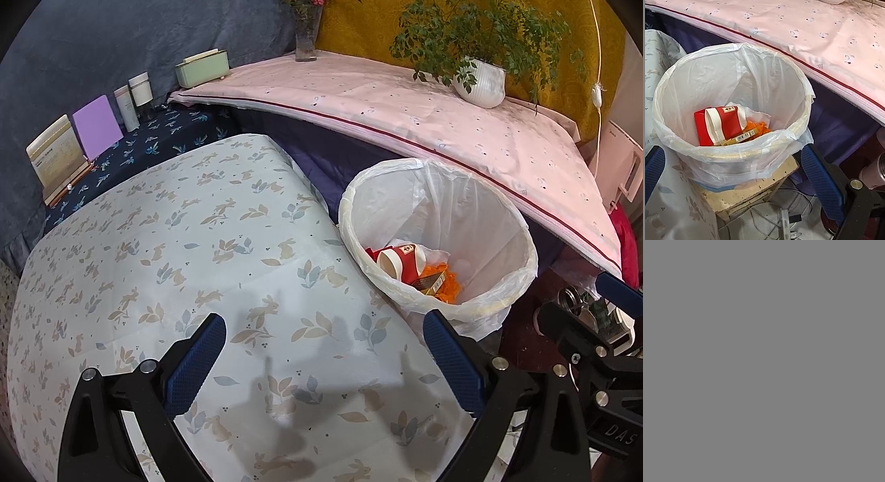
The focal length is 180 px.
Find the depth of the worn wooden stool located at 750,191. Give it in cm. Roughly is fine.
43
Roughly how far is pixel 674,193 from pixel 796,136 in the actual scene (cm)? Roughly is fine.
16
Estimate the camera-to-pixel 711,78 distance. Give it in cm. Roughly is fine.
37
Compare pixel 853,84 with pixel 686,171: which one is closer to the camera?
pixel 686,171
